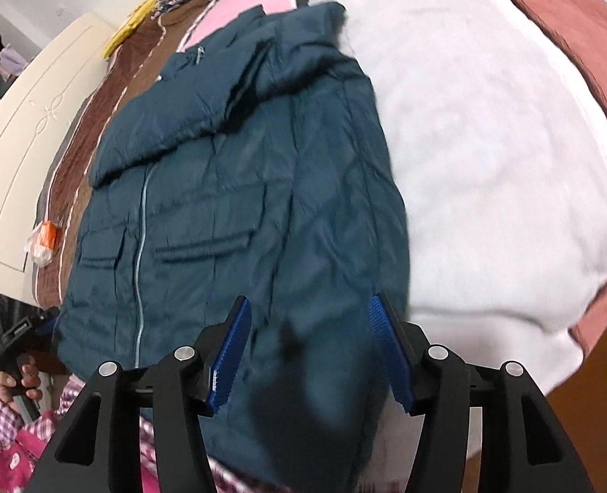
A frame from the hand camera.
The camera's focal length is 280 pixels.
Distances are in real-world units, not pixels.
Query: What is the direct line distance between the point at (514, 298) and the point at (414, 172)?
Result: I'd say 11.9 cm.
Query: Of the point at (212, 274) and the point at (514, 298), is the latter farther from the camera?
Result: No.
Query: Compute the depth of the point at (440, 368) in camera coordinates.
Result: The depth is 6.6 cm.
Query: please estimate depth for the point at (270, 74)
Result: 25.4 cm.
